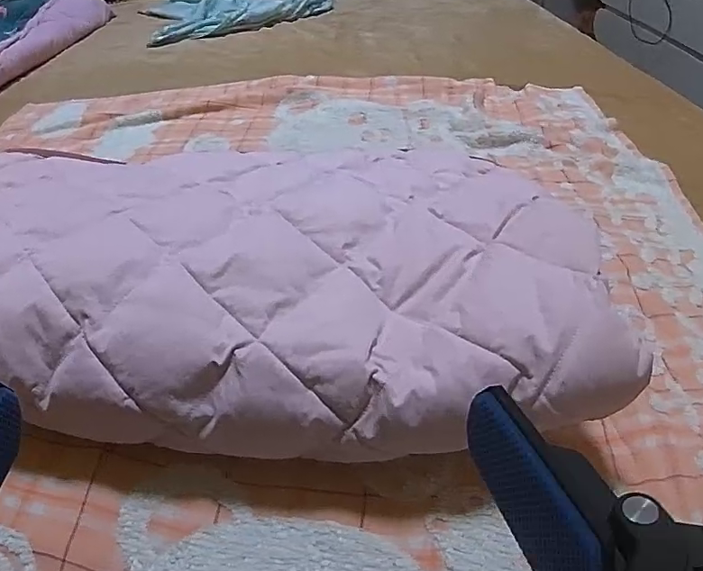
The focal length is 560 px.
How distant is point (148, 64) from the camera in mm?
1058

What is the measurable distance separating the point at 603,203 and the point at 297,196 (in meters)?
0.369

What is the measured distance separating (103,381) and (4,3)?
148.9 cm

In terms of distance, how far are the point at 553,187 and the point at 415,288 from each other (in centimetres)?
34.5

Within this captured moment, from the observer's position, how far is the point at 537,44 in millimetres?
1120

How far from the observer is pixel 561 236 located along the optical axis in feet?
1.093

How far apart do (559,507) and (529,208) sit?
0.304m

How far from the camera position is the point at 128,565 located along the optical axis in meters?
0.271

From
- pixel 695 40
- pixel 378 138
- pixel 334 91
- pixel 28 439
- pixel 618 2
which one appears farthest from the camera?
pixel 618 2

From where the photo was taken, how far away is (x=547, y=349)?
27.0 centimetres

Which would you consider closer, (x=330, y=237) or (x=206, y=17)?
(x=330, y=237)

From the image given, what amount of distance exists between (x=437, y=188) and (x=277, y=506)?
0.799 ft

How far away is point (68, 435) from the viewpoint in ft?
1.068

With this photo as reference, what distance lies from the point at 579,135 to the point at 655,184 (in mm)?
145

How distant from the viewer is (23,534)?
0.273 m

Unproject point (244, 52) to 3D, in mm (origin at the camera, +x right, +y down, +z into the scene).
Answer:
(-214, -492, 1079)

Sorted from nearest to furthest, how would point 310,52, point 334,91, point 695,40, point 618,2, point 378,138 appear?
point 378,138 → point 334,91 → point 310,52 → point 695,40 → point 618,2

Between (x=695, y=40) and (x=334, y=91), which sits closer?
(x=334, y=91)

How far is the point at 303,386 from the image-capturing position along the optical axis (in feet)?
0.909

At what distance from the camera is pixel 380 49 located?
1058mm

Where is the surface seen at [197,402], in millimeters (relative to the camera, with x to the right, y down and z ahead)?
(-79, 63, 279)

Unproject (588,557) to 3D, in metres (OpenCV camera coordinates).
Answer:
(0.039, 0.042, 0.073)

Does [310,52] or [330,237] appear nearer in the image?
[330,237]
